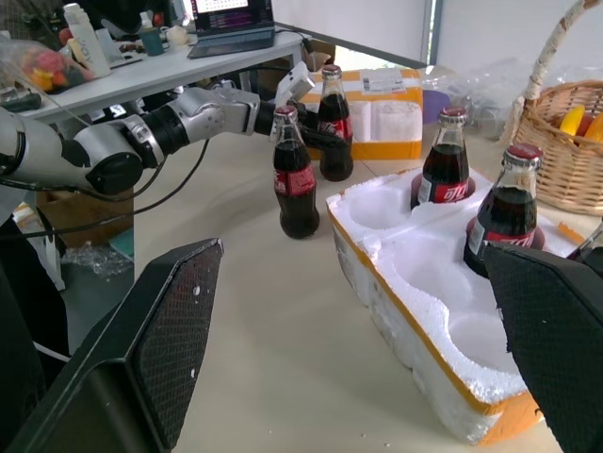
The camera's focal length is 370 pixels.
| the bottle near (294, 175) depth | 44.2 centimeters |
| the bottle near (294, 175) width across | 4.6 centimeters |
